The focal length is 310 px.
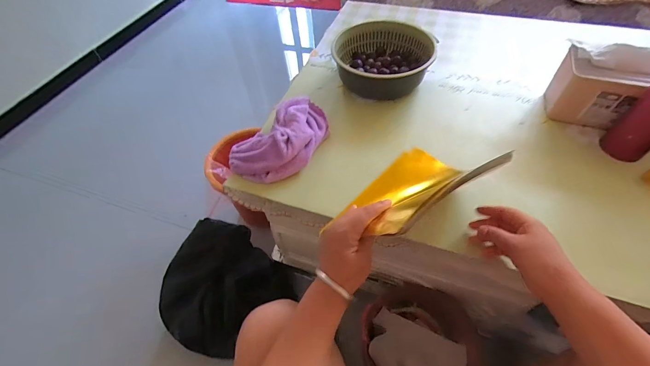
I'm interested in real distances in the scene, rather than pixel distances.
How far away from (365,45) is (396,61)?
95mm

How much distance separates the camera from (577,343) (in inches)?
12.95

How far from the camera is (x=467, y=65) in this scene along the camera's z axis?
0.754 m

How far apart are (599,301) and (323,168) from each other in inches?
16.77

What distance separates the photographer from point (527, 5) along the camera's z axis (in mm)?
1166

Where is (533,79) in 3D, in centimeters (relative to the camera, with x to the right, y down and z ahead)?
(46.9, -23.1, 68.5)

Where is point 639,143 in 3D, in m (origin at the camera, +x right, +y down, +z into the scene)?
(0.533, -0.068, 0.518)

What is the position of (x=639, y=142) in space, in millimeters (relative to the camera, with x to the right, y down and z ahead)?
(533, -68, 517)

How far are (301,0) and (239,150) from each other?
2.066 m

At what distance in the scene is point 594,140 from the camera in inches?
22.56

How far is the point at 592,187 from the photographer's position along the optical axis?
1.649ft

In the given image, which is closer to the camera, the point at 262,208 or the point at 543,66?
the point at 262,208

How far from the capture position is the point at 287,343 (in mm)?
366

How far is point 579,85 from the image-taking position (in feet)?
1.819

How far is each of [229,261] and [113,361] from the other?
0.546 metres

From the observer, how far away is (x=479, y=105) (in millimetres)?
652

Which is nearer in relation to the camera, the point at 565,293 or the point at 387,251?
the point at 565,293

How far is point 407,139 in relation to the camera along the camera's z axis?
0.623 m

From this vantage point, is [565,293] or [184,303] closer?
[565,293]

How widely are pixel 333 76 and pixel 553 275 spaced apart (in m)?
0.593

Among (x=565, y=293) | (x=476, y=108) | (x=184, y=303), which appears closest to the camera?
(x=565, y=293)

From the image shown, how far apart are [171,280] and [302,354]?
0.633 m

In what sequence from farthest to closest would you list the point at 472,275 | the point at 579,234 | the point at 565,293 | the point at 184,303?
the point at 184,303
the point at 472,275
the point at 579,234
the point at 565,293
